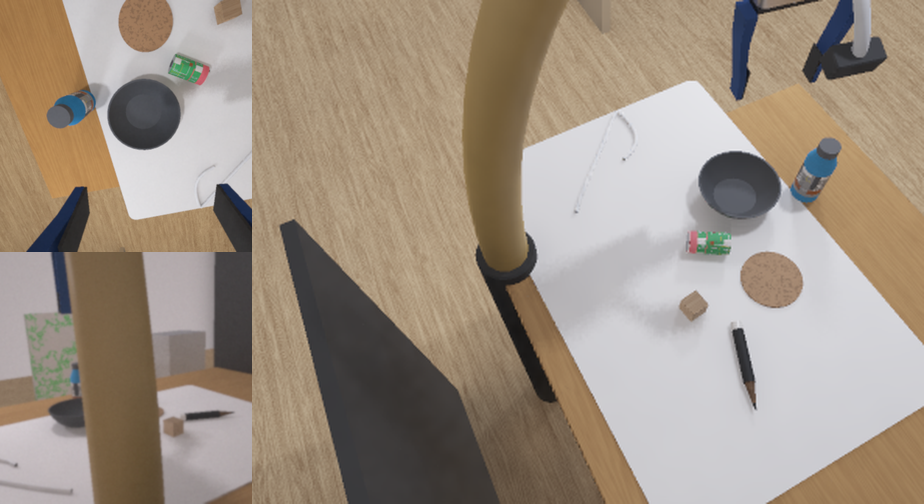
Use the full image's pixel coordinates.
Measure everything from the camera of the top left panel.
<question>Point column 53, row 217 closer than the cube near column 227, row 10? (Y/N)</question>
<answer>N.</answer>
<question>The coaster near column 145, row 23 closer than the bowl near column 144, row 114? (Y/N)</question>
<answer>Y.</answer>
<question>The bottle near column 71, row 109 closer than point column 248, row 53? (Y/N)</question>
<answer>Y.</answer>
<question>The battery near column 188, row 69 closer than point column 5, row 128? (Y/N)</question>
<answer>Y.</answer>
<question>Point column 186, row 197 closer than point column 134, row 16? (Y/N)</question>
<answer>N.</answer>
